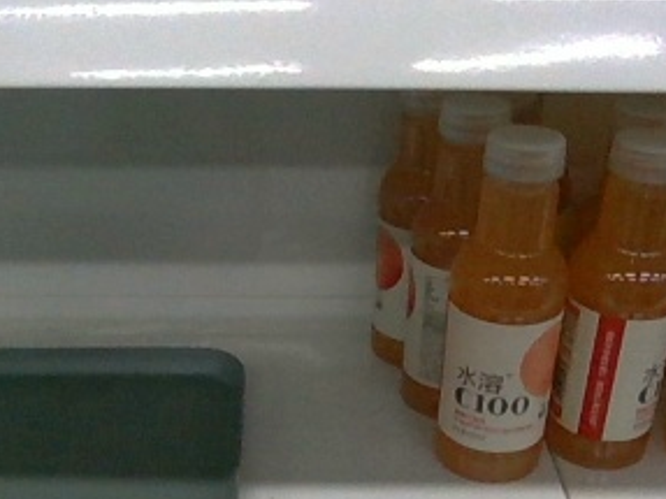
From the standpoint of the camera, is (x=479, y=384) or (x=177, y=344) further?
(x=177, y=344)

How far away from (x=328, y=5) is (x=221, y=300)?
1.443 ft

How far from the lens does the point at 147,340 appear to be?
2.204 ft

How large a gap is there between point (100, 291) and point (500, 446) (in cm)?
32.8

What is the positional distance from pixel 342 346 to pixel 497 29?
411mm

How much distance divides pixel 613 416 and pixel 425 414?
0.382ft

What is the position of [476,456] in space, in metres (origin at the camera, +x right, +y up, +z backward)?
(0.081, -0.117, -0.520)

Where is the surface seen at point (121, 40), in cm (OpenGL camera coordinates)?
(-6.1, 5.9, -27.2)

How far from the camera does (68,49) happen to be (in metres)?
0.270

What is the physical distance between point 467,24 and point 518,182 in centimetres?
20.7

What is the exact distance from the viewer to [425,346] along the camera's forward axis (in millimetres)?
568

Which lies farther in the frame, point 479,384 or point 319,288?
point 319,288

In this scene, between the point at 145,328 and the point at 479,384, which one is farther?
the point at 145,328

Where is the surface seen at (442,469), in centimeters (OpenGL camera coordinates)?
(6.3, -12.9, -53.6)

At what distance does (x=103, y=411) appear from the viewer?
57.8 centimetres

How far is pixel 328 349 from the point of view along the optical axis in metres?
0.662

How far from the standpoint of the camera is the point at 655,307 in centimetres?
50.4

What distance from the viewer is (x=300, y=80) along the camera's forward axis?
279 mm

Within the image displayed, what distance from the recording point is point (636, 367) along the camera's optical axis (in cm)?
51.7

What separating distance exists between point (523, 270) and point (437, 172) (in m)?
0.091

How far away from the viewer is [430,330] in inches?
22.05
